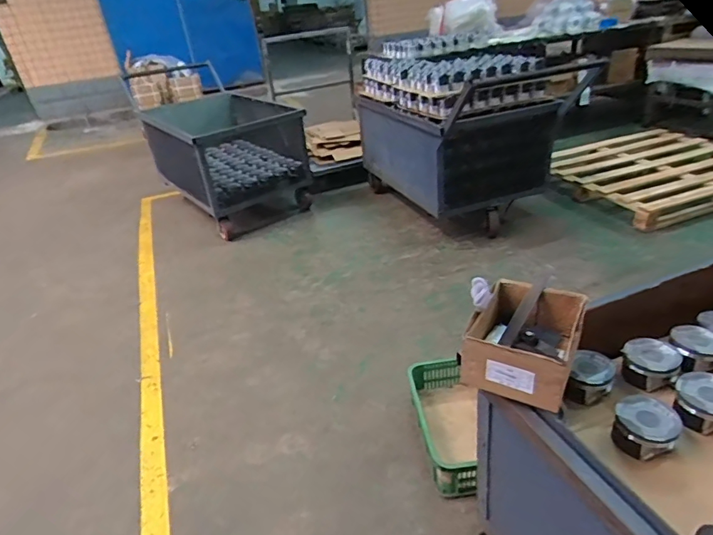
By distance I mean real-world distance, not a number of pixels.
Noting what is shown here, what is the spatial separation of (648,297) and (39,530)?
178.4cm

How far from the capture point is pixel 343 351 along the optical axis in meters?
1.932

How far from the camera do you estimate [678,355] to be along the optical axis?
89.4cm

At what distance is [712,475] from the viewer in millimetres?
729

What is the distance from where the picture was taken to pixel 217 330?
6.731 ft

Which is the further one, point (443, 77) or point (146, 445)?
point (443, 77)

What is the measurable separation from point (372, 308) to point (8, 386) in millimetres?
1704

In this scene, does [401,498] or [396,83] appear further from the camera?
[396,83]

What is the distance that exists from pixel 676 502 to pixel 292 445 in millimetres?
1116

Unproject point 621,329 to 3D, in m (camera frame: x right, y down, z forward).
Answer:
(0.636, 0.150, 1.122)

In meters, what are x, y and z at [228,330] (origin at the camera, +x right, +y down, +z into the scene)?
(-0.564, 0.277, 2.061)

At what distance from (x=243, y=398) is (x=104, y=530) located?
0.591 metres

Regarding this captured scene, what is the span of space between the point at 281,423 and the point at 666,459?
133.3cm

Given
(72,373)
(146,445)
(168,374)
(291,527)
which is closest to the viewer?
(291,527)

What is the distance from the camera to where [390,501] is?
1.346m

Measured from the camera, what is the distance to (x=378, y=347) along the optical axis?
6.337 feet

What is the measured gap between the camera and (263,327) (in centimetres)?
214.1

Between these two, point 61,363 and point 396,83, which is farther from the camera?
point 396,83

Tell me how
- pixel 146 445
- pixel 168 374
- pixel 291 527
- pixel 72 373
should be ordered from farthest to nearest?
pixel 72 373
pixel 168 374
pixel 146 445
pixel 291 527

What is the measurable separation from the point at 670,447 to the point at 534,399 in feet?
0.910

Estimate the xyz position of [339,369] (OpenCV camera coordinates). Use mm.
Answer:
(-66, 405, 1848)

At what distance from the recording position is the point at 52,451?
5.402 ft

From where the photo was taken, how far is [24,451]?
1.657 meters
